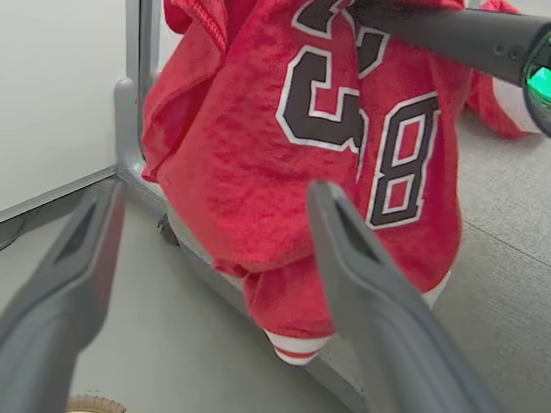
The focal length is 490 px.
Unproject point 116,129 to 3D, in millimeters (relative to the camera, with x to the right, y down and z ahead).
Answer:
(-274, -133, 813)

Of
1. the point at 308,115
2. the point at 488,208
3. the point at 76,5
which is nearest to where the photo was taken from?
the point at 308,115

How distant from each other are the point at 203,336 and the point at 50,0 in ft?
1.658

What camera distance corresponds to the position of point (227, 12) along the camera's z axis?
0.187 meters

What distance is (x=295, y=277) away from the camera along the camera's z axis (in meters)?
0.251

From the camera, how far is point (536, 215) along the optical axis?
1.339ft

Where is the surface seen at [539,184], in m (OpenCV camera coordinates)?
(0.223, -0.020, 0.432)

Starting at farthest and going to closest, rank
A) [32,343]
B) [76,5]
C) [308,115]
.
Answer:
[76,5]
[308,115]
[32,343]

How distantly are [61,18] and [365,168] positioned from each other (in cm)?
57.8

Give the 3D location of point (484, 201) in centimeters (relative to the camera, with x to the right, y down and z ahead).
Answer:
(17.1, -0.5, 42.0)

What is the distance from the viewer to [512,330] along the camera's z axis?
39.1 cm

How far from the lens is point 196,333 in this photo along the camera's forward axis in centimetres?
69.5

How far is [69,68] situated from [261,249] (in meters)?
0.589

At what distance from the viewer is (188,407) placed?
60.7 cm

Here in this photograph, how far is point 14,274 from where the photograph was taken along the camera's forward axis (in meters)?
0.718

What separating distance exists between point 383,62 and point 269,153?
0.067 meters

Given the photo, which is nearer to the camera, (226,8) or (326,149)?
(226,8)

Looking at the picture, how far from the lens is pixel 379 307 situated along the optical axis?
7.1 cm

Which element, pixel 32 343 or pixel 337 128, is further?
pixel 337 128

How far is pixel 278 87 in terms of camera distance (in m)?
0.201

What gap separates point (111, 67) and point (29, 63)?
13.8cm
